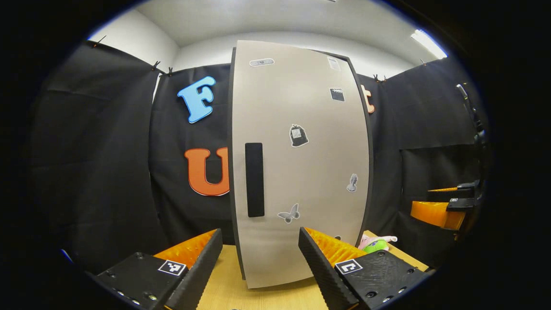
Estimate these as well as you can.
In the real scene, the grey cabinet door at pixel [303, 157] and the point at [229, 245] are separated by 79 centimeters, point to point.
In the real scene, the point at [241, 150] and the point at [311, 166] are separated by 17 centimeters, point to point.
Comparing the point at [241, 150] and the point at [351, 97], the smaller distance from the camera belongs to the point at [241, 150].
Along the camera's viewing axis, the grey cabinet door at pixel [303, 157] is 35 centimeters out.
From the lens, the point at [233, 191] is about 32 centimeters away.
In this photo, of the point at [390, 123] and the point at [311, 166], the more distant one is the point at [390, 123].
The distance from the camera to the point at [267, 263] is 33 centimeters.
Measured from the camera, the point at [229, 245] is 74 centimeters away.
